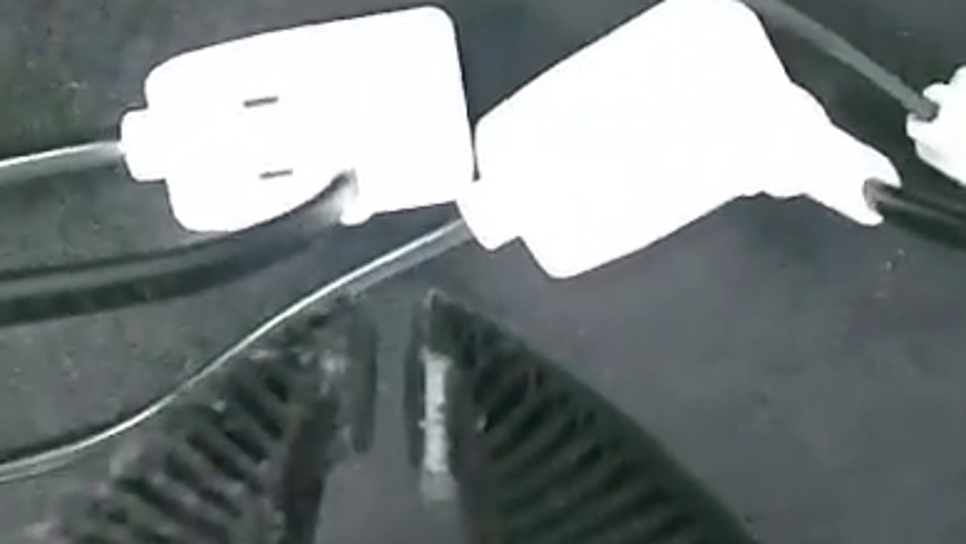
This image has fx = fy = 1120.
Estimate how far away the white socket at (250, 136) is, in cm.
18.2
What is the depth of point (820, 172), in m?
0.147
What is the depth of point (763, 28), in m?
0.188
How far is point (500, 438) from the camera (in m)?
0.110
